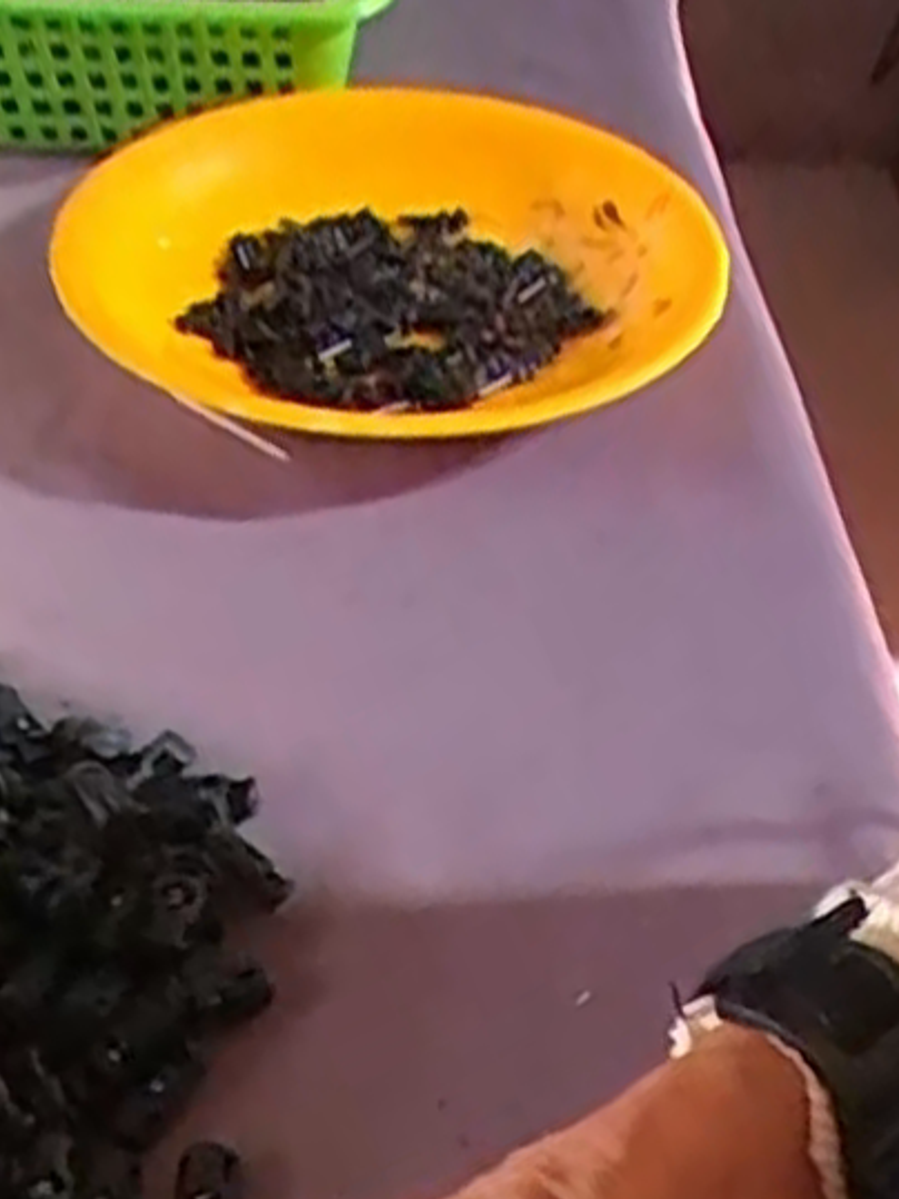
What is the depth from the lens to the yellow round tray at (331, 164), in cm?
58.6
